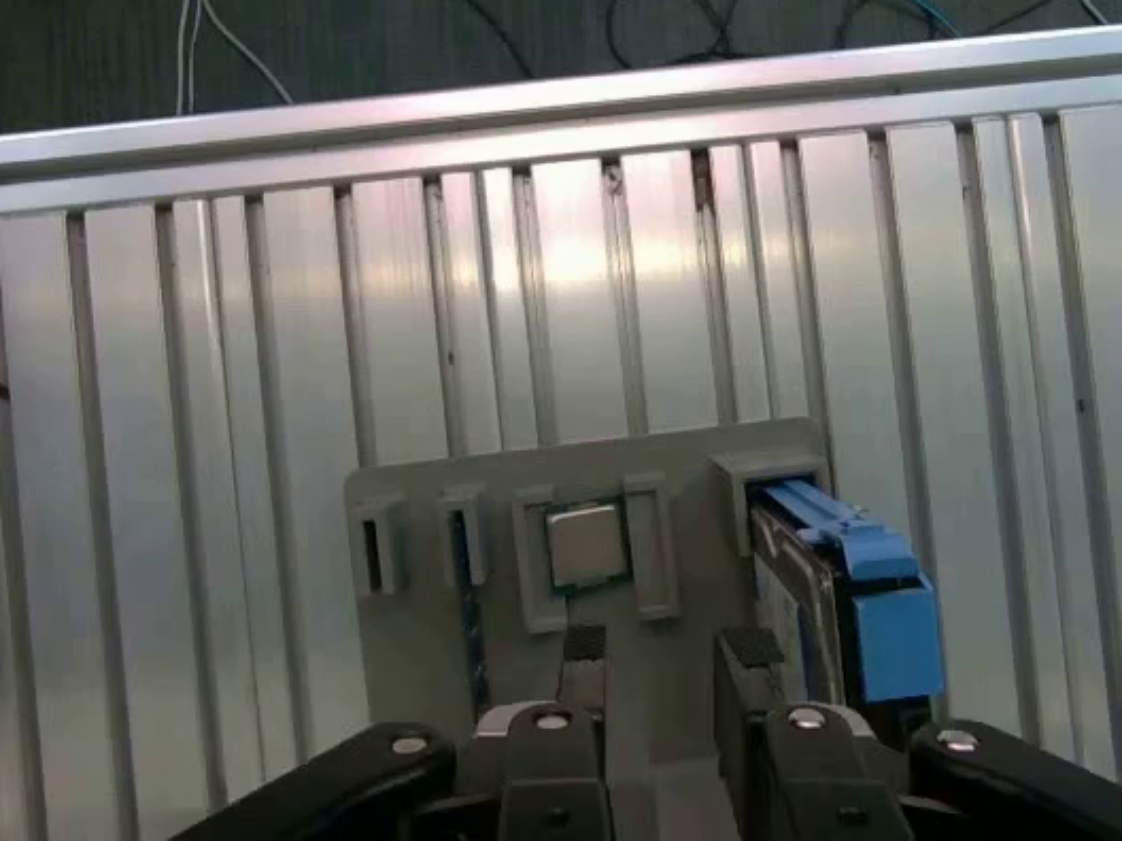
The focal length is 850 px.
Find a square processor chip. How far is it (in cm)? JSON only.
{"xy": [587, 542], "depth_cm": 35.2}
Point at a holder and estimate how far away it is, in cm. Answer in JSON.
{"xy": [668, 470], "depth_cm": 36.1}
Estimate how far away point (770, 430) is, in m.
0.364
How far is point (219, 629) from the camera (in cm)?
36.6
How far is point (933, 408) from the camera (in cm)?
37.3
